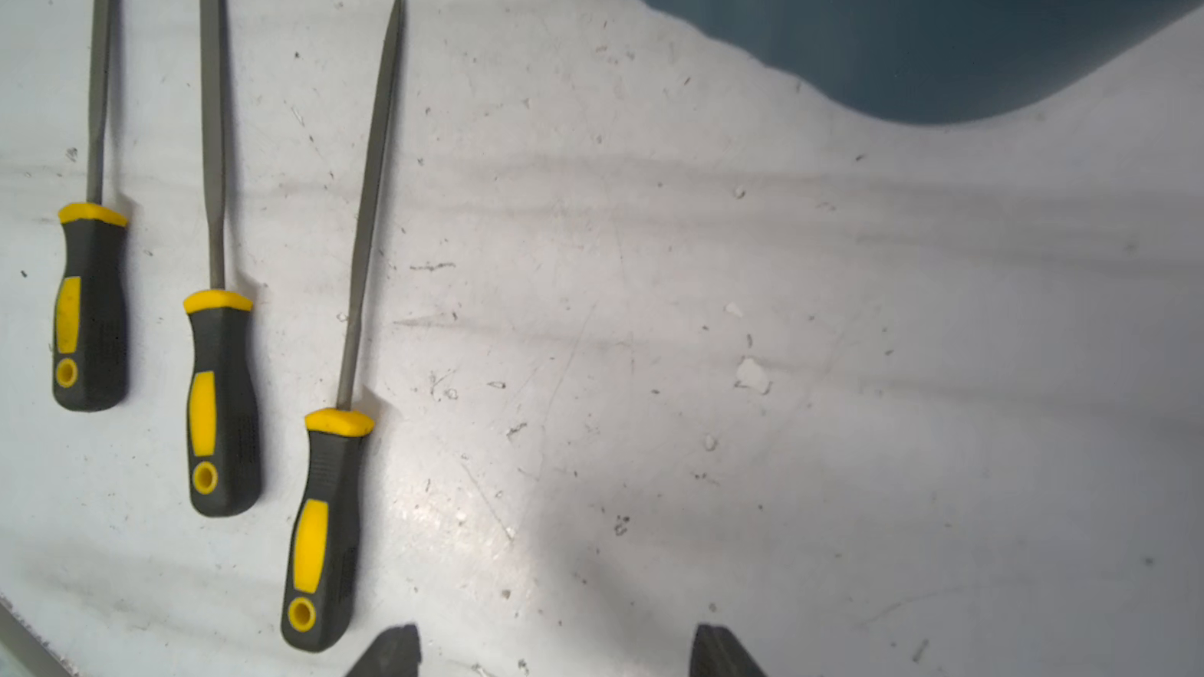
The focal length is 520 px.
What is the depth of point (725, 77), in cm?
13.1
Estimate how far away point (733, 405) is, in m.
0.127
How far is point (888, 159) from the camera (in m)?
0.122
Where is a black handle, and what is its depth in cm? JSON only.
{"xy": [92, 296], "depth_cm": 16.0}
